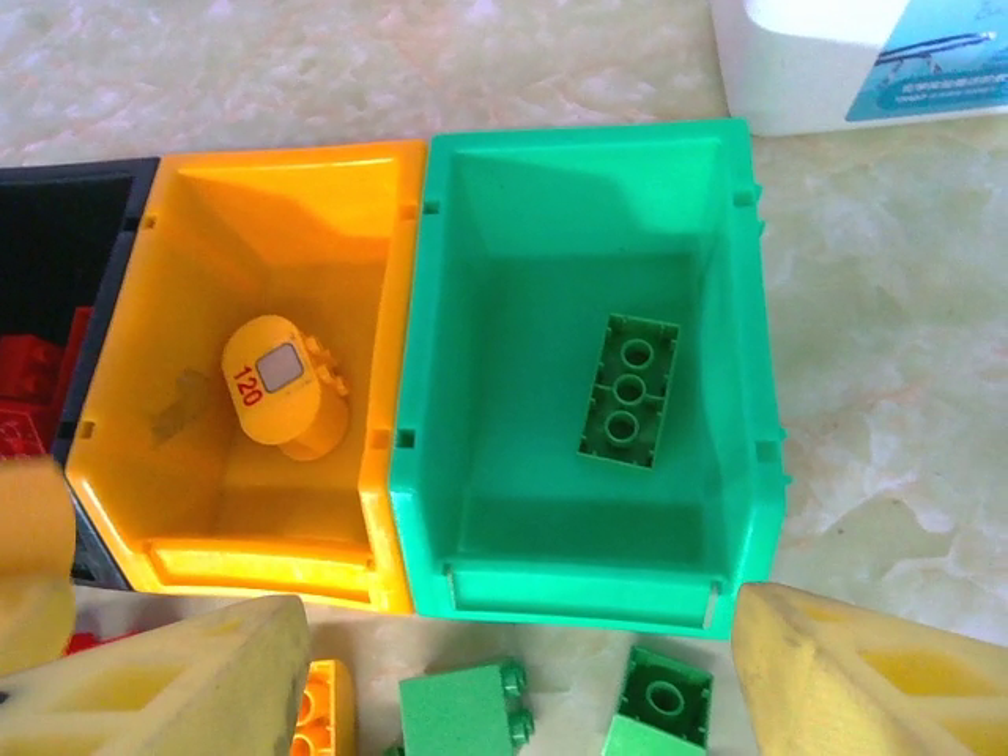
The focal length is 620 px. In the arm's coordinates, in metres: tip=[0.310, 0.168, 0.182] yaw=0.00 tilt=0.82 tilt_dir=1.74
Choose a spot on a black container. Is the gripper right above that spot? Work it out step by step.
Black container: at (63, 237)
Where the gripper would land: (589, 615)
Offset right in the picture ≈ -0.258 m
Offset up in the picture ≈ 0.187 m
Picture right, in the arm's axes = (cos(yaw), sin(yaw)) = (cos(0.00), sin(0.00)) = (1.000, 0.000)
Picture up, in the arm's axes = (-sin(yaw), cos(yaw)) = (0.000, 1.000)
Move = offset right × picture right + offset up × picture up = -0.258 × (1.000, 0.000) + 0.187 × (0.000, 1.000) = (-0.258, 0.187) m
Goal = tip + move = (0.310, 0.168) + (-0.258, 0.187) = (0.052, 0.355) m
Length of the move = √((-0.258)² + 0.187²) = 0.319 m
Lined up (within 0.02 m)? 0.319 ≥ 0.02, so no
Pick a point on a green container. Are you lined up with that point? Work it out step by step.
Green container: at (473, 315)
Where the gripper would land: (589, 615)
Offset right in the picture ≈ -0.043 m
Offset up in the picture ≈ 0.124 m
Picture right, in the arm's axes = (cos(yaw), sin(yaw)) = (cos(0.00), sin(0.00)) = (1.000, 0.000)
Picture up, in the arm's axes = (-sin(yaw), cos(yaw)) = (0.000, 1.000)
Move = offset right × picture right + offset up × picture up = -0.043 × (1.000, 0.000) + 0.124 × (0.000, 1.000) = (-0.043, 0.124) m
Goal = tip + move = (0.310, 0.168) + (-0.043, 0.124) = (0.267, 0.292) m
Length of the move = √((-0.043)² + 0.124²) = 0.131 m
Lined up (within 0.02 m)? 0.131 ≥ 0.02, so no
